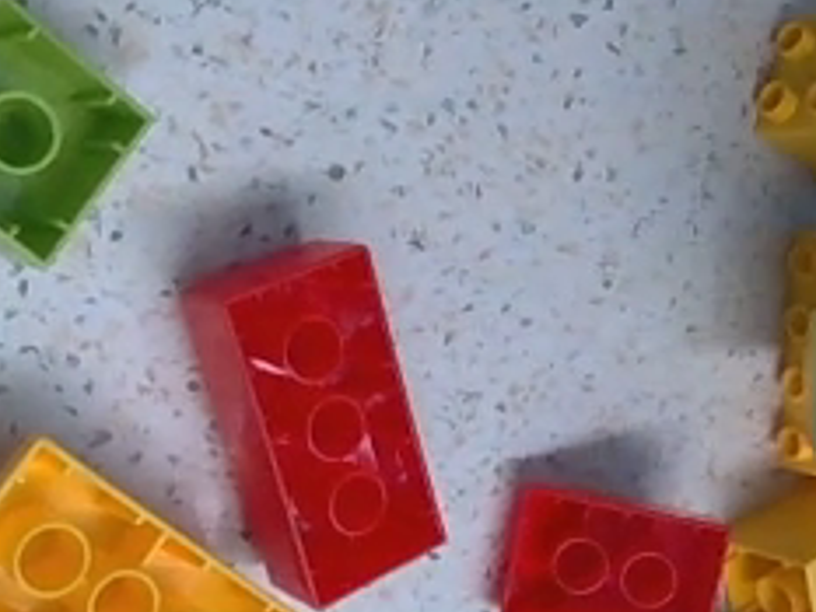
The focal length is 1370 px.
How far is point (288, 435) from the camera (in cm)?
25.2
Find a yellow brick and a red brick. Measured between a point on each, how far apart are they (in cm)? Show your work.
Yellow brick: pixel (113, 599), depth: about 23.8 cm
Red brick: pixel (316, 414), depth: about 25.5 cm
Gap in the image plane: about 4.6 cm
Depth gap = 25.5 - 23.8 = 1.7 cm
Total distance = sqrt(gap in the image plane^2 + depth gap^2) = sqrt(4.6^2 + 1.7^2) = 4.9 cm
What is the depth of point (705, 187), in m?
0.338
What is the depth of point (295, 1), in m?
0.265
